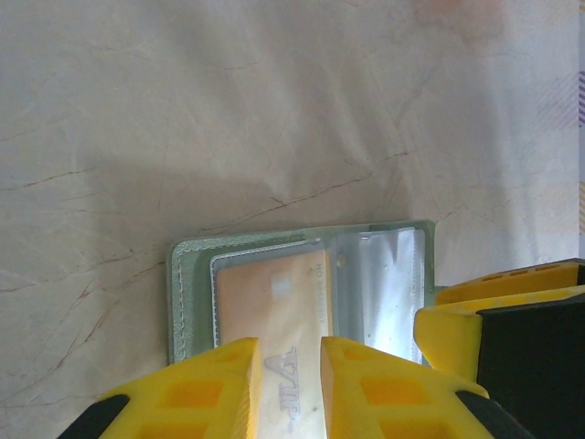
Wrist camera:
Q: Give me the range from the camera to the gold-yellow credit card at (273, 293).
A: 135 millimeters.
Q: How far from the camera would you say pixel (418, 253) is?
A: 196 millimeters.
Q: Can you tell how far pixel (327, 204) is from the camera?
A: 161 millimeters.
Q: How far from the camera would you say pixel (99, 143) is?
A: 99 millimeters.
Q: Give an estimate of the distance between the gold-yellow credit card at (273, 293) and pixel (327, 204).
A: 49 millimeters.
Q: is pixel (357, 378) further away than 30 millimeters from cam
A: Yes.
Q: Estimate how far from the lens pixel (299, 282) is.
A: 142 millimeters.
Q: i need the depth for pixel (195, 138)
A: 118 millimeters.
